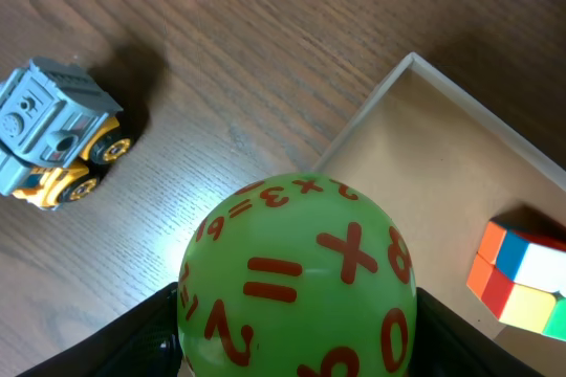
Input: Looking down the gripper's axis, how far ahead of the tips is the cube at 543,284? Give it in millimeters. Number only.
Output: 76
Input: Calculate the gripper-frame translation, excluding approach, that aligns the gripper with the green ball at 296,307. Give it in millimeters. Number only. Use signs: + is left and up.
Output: (-1, 21)
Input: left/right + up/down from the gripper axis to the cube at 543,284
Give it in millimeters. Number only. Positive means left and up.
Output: (-137, -55)
